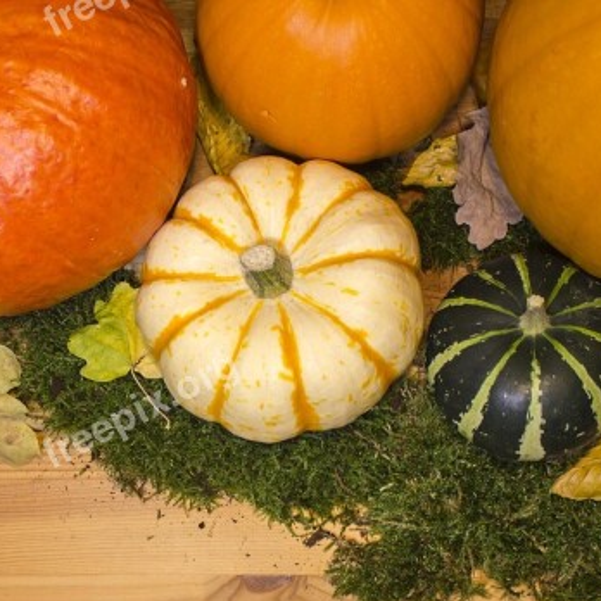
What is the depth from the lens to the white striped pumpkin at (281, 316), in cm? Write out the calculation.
Edges: (135, 298), (424, 298)
Actual span parallel to the image plane ≈ 10.0 cm
Span in the image = 424 − 135 = 289 px
Focal length ≈ 1590 px
Depth = focal length × actual span ÷ span in the image = 1590 × 10.0 ÷ 289 = 55.0 cm
